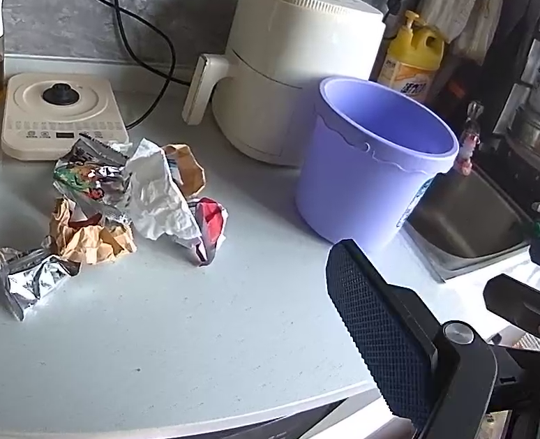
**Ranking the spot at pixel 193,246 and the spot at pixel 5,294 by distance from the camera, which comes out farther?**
The spot at pixel 193,246.

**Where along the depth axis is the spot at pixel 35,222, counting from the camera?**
41.4 centimetres.

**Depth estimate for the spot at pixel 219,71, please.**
58.2 centimetres.

